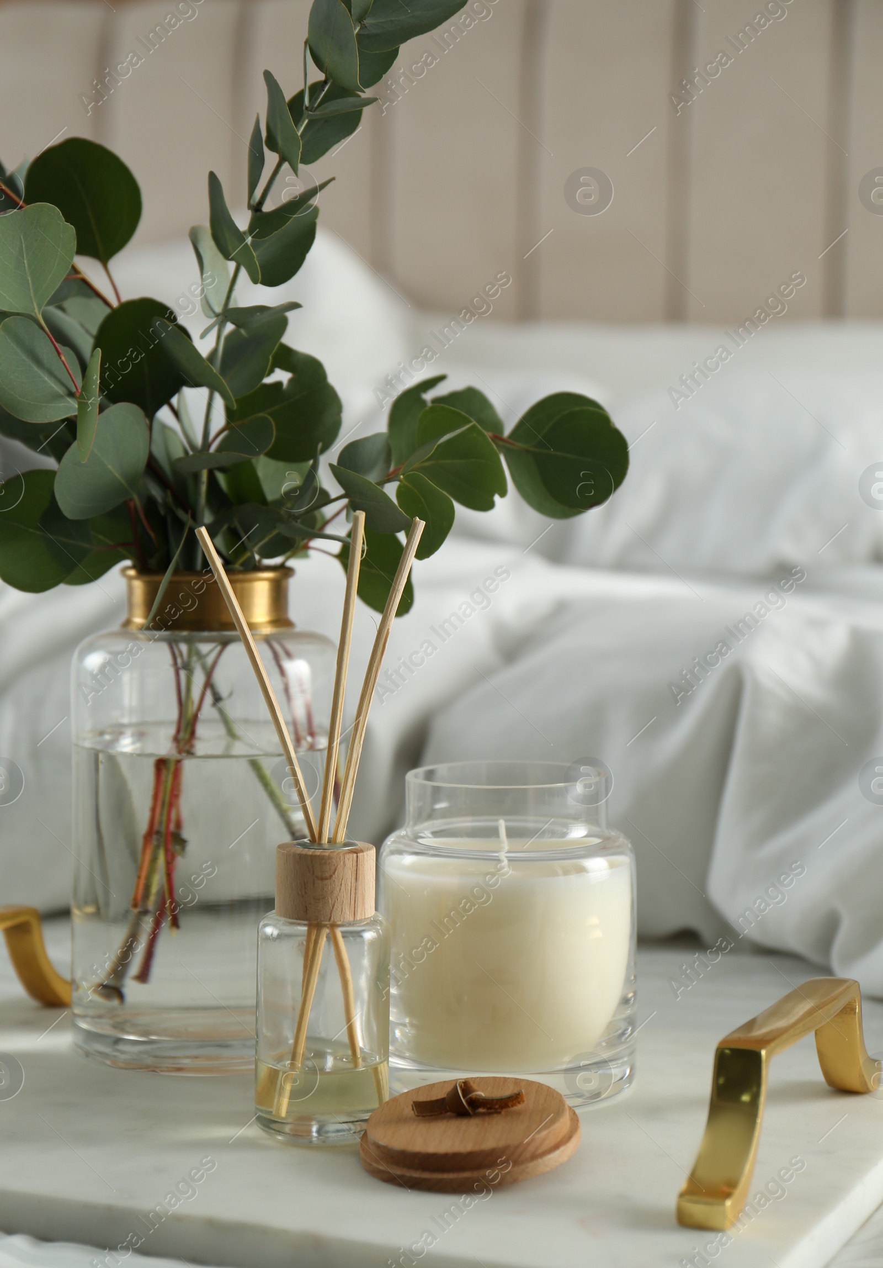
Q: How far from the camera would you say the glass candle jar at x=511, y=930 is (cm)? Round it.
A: The camera is 74 cm from the glass candle jar at x=511, y=930.
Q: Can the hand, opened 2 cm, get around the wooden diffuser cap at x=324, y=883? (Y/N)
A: N
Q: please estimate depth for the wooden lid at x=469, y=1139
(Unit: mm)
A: Somewhere near 688 mm.
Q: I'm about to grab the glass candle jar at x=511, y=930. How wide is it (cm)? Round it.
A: My estimate is 9 cm.
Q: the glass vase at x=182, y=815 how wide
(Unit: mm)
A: It's about 88 mm across.
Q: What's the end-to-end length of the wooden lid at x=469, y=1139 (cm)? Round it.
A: 7 cm.
